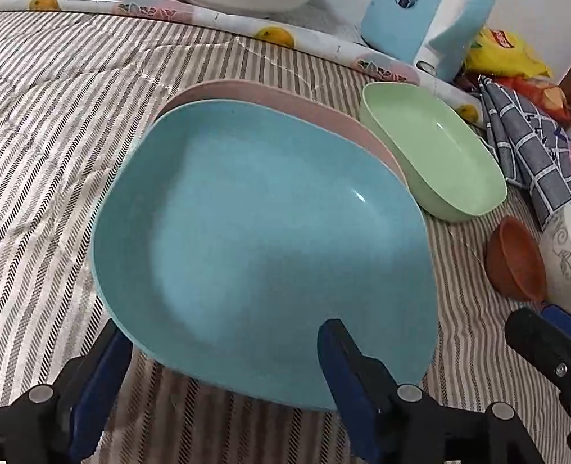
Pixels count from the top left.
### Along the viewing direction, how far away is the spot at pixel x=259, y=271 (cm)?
14.9

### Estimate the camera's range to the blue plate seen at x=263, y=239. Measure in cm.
15.8

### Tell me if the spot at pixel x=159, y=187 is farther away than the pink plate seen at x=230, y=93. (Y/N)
N

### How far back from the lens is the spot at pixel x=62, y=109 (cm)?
18.4

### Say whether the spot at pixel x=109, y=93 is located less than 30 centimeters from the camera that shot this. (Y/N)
Y

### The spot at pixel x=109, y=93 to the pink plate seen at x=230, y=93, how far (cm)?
9.8

